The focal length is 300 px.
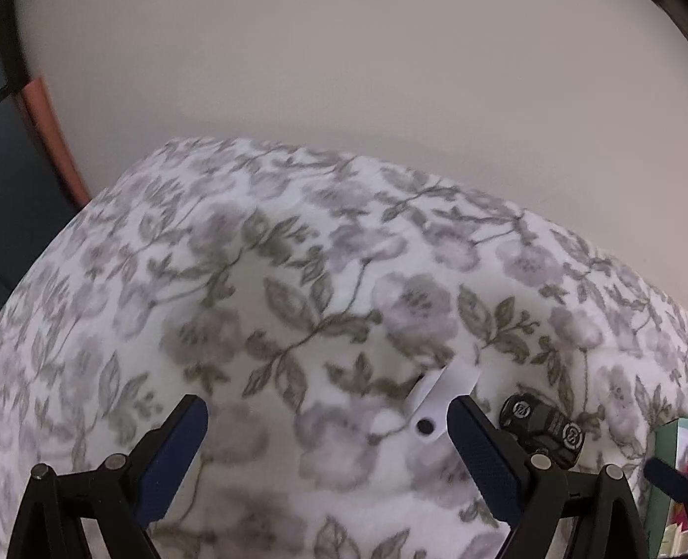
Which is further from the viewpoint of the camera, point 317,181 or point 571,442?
point 317,181

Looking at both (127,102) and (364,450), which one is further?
(127,102)

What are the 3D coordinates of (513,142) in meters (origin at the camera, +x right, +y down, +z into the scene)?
(0.195, -0.162, 0.285)

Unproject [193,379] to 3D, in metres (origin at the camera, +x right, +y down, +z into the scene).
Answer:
(-0.108, 0.069, 0.189)

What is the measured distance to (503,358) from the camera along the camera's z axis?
0.198 metres

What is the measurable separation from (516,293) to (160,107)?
68.5 cm

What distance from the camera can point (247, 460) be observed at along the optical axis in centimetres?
15.5

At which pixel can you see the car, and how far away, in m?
(542, 431), 0.142 m

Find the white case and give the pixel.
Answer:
[443,402]

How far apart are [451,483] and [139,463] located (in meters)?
0.169

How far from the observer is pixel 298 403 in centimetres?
18.1

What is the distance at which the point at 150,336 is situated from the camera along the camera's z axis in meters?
0.210

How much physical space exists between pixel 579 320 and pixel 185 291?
35.6 centimetres

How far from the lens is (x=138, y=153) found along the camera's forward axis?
2.035 feet

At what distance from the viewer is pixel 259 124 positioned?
1.404ft

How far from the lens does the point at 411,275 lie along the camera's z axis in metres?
0.245

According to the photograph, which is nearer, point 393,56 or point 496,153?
point 393,56

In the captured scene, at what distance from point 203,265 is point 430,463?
0.244m

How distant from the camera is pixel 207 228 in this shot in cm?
28.8
